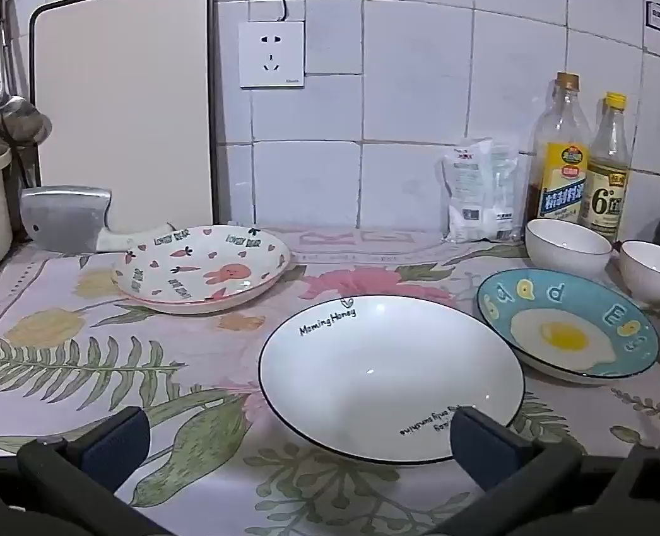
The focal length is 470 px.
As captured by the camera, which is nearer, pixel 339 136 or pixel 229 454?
pixel 229 454

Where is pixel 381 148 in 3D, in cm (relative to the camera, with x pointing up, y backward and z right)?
(16.8, -65.0, 7.3)

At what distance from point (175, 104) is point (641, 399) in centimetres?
62.7

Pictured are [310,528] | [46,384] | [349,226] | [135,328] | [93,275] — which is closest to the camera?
[310,528]

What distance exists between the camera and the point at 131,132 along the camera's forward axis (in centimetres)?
58.0

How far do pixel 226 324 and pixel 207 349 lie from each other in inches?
1.74

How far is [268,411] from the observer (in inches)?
13.57

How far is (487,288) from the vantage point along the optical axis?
1.541 feet

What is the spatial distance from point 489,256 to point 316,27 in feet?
1.251

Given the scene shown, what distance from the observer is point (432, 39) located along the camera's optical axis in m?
0.583

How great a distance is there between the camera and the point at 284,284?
531 millimetres

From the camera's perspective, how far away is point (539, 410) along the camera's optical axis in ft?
1.131

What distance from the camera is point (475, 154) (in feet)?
2.055

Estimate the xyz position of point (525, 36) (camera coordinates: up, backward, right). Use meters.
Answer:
(0.333, -0.578, 0.282)

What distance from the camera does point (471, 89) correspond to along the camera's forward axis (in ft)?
2.016

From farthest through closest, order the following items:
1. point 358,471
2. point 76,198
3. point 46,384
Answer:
point 76,198, point 46,384, point 358,471

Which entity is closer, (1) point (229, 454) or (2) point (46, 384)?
(1) point (229, 454)

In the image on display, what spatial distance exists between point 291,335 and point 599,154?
1.787ft

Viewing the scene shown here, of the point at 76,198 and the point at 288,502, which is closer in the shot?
the point at 288,502

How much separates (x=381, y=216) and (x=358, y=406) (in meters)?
0.391

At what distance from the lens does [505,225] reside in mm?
648

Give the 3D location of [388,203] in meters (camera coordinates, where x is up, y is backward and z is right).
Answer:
(0.095, -0.685, 0.086)

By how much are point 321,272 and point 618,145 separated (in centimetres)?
48.6
